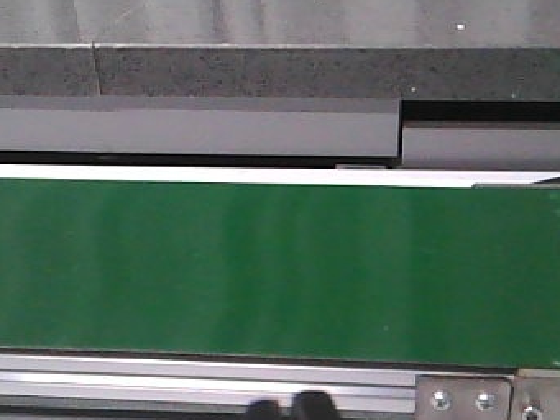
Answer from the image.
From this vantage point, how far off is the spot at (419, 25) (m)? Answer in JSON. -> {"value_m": 0.609}
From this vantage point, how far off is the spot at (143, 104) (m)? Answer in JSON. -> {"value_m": 0.616}
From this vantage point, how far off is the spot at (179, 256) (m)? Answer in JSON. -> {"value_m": 0.366}
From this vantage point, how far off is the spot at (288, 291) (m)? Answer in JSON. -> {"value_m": 0.338}
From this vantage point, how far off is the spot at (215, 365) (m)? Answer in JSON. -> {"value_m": 0.300}
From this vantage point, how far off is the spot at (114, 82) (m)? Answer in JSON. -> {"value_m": 0.597}
